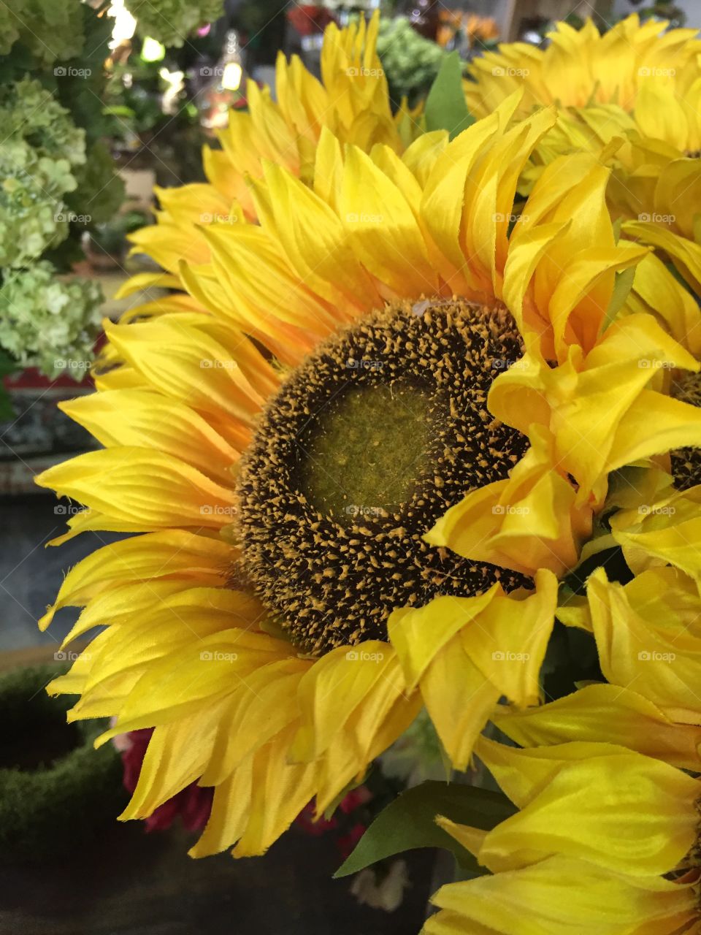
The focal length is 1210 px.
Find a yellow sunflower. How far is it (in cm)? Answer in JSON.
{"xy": [277, 143], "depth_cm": 46.5}
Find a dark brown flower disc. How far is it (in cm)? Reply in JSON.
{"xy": [374, 468], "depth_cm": 36.8}
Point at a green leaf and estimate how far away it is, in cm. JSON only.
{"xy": [423, 825], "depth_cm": 32.9}
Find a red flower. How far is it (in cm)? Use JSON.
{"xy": [174, 806], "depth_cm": 43.5}
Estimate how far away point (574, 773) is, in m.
0.297
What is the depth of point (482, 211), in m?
0.340
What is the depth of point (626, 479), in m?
0.321
